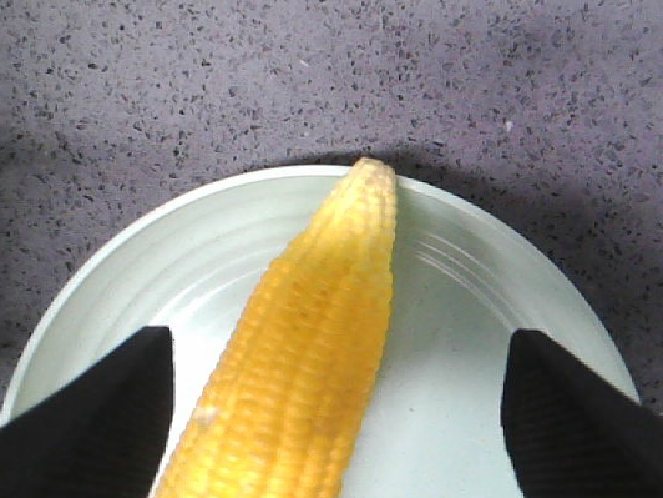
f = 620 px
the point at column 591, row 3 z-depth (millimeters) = 209
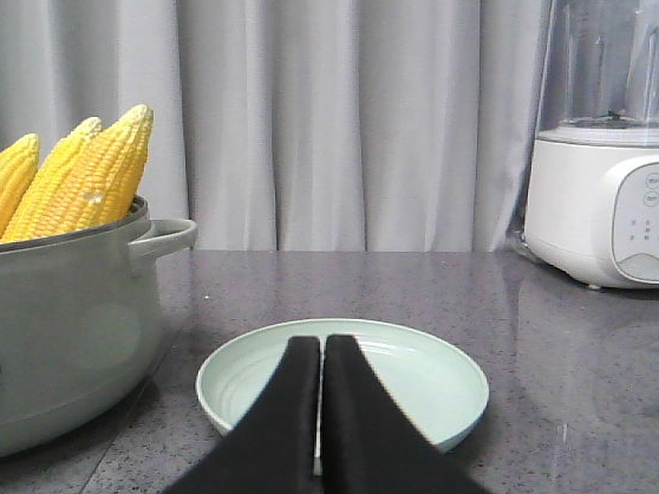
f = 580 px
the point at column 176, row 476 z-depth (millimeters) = 351
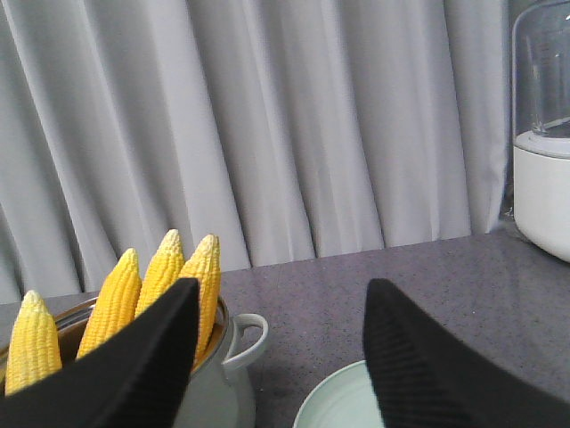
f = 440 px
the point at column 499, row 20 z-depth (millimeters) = 700
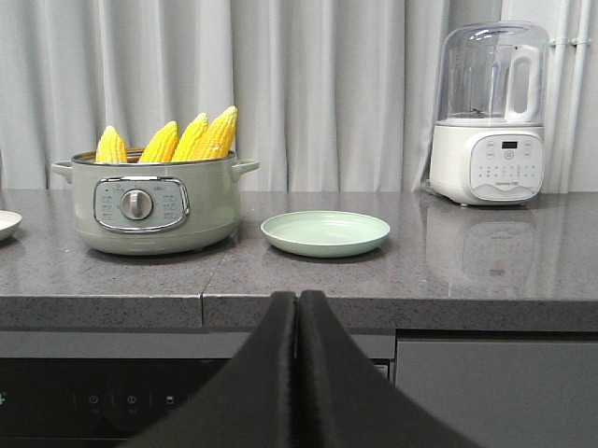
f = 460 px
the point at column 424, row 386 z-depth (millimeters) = 573
